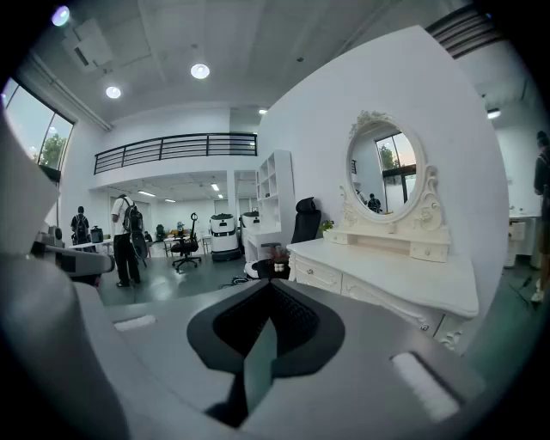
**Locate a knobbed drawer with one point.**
(320,273)

